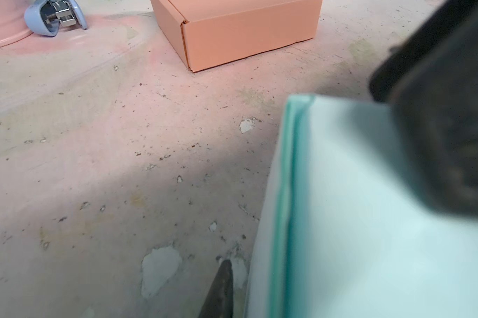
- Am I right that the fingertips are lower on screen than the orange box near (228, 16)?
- Yes
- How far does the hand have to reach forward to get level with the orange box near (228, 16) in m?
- 0.162m
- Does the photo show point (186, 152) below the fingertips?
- No
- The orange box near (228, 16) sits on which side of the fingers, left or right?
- Left
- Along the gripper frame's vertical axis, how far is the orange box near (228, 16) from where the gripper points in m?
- 0.081m up
